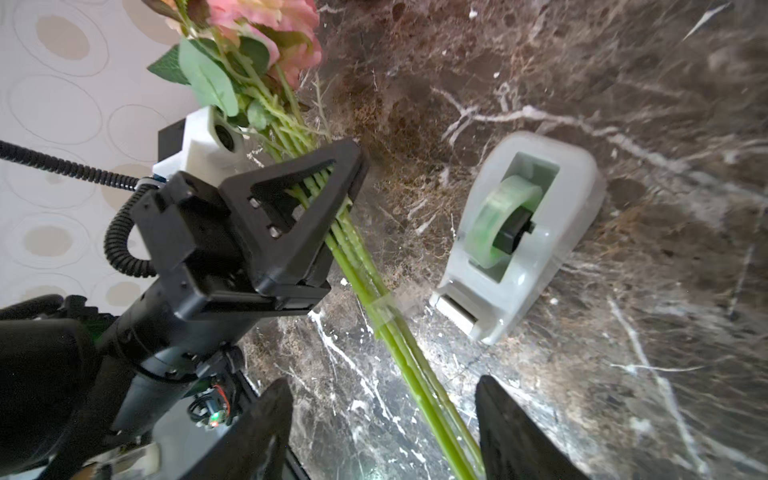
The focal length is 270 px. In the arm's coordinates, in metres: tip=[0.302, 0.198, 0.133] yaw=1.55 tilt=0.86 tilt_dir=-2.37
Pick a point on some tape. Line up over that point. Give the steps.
Tape: pixel (516, 192)
Spot straight below the gripper: (475, 341)
Gap right in the image ≈ 0.029 m
Gap up in the image ≈ 0.077 m
Image right, in the arm's axes = (cos(yaw), sin(yaw)) = (cos(1.55), sin(1.55)) = (0.021, 1.000)
Image up, in the arm's axes = (-sin(yaw), cos(yaw)) = (-1.000, 0.021)
Move = gap right × image right + gap up × image up = 0.029 × (0.021, 1.000) + 0.077 × (-1.000, 0.021) = (-0.076, 0.031) m
Goal = tip + move = (0.302, 0.198) + (-0.076, 0.031) = (0.226, 0.229) m
Distance to move = √((-0.076)² + 0.031²) = 0.082 m
Already lined up (within 0.02 m)? 0.082 ≥ 0.02, so no
